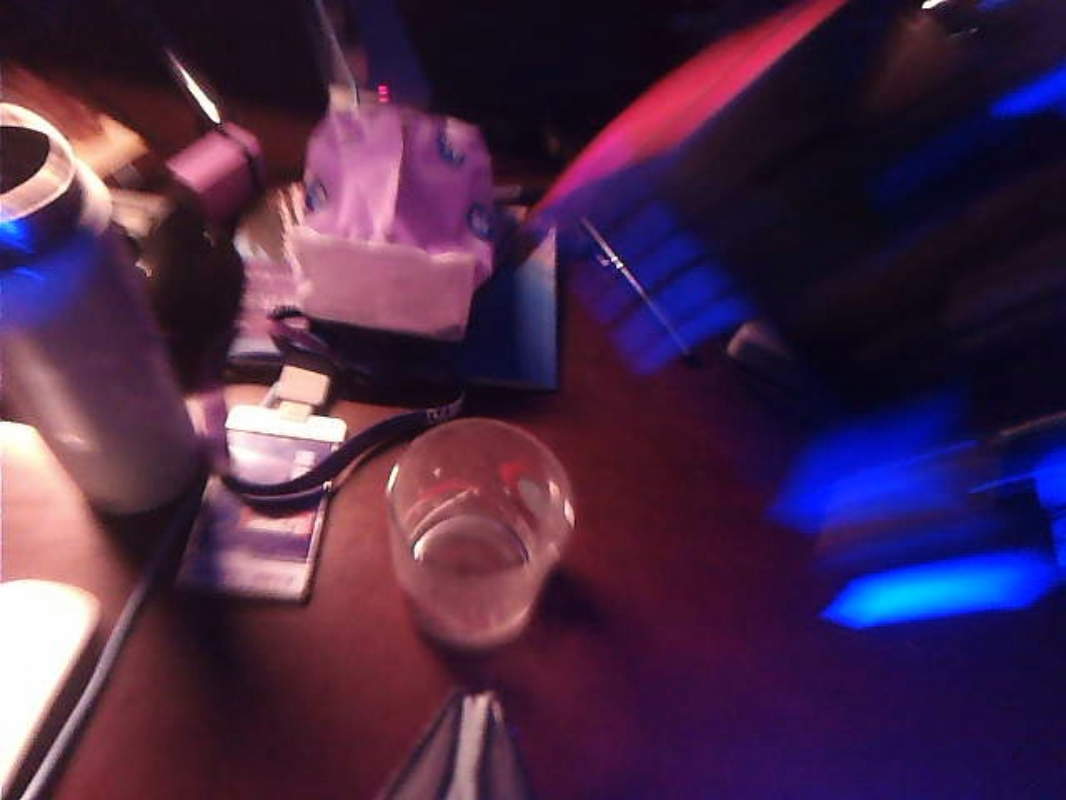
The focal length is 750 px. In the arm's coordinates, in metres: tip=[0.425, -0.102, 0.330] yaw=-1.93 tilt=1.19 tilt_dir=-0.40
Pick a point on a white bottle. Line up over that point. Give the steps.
White bottle: at (87, 375)
Where the gripper would land: below the picture
Error right in the picture ≈ -0.157 m
Error up in the picture ≈ 0.160 m
Picture right, in the arm's axes = (cos(yaw), sin(yaw)) = (cos(-1.93), sin(-1.93)) = (-0.352, -0.936)
Picture up, in the arm's axes = (-sin(yaw), cos(yaw)) = (0.936, -0.352)
Move = error right × picture right + error up × picture up = -0.157 × (-0.352, -0.936) + 0.160 × (0.936, -0.352) = (0.205, 0.091) m
New position = tip + move = (0.425, -0.102) + (0.205, 0.091) = (0.630, -0.011) m
Distance to move = √(0.205² + 0.091²) = 0.224 m
Lined up to begin with (within 0.02 m)? 0.224 ≥ 0.02, so no
